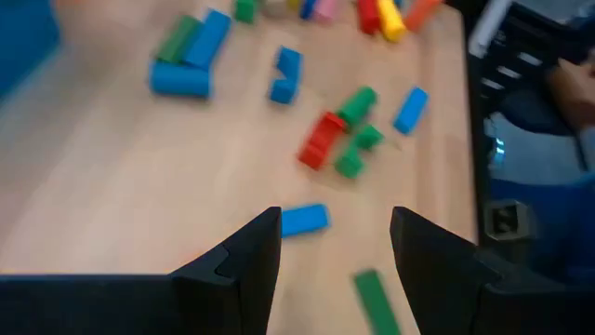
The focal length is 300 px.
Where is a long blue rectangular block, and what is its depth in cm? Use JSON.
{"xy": [209, 36], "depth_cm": 35.8}
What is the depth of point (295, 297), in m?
0.291
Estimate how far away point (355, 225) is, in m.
0.338
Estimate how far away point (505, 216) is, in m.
0.362
